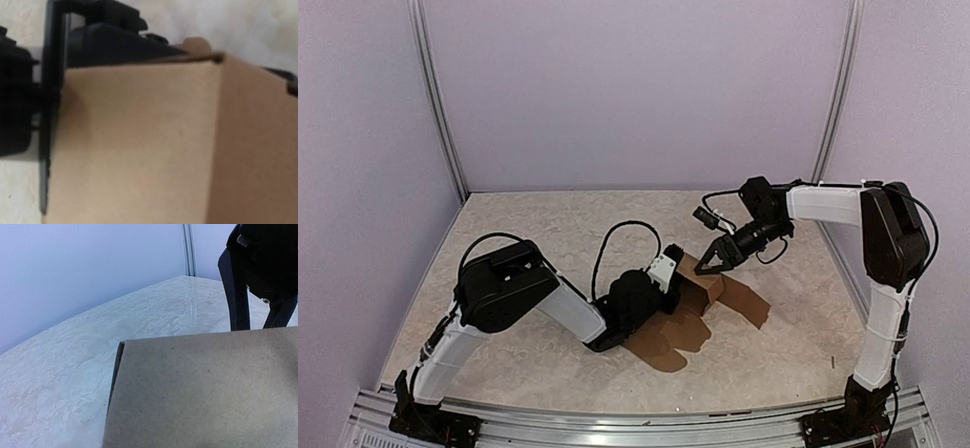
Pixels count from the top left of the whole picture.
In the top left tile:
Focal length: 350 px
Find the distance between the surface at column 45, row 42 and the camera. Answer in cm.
14.5 cm
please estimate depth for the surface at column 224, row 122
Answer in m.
0.087 m
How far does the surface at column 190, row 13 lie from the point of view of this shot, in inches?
8.7 in
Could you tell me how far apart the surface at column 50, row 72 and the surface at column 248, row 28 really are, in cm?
11.5 cm
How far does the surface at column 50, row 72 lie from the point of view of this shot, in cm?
14.3 cm
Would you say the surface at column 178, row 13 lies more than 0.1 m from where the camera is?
yes
